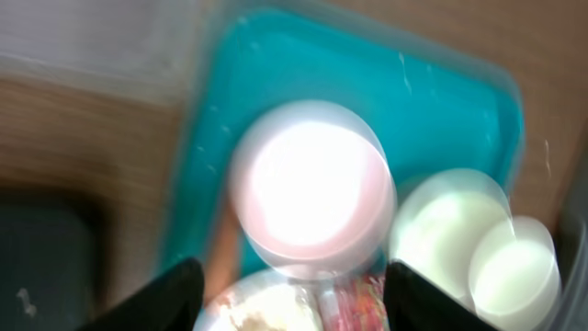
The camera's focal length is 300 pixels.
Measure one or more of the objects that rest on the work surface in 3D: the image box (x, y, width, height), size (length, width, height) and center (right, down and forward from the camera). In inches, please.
clear plastic container: [230, 100, 166, 180]; [5.5, 5.3, 2.0]; [0.8, 0.7, 9.8] in

